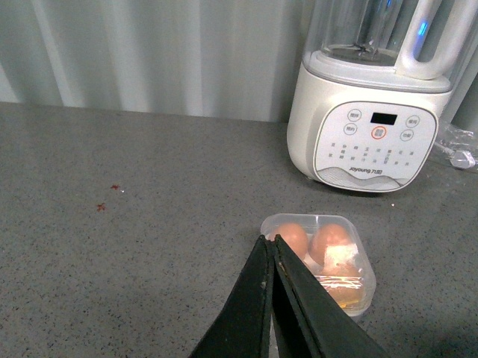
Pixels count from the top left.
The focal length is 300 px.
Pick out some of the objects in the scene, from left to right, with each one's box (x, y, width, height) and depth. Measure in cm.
clear plastic container: [261, 213, 115, 108]; 27.6 cm
brown egg: [269, 223, 39, 37]; 29.8 cm
white blender: [287, 0, 191, 192]; 36.7 cm
brown egg: [308, 224, 45, 42]; 29.5 cm
brown egg: [319, 264, 45, 44]; 25.1 cm
clear plastic bag: [429, 123, 49, 50]; 55.9 cm

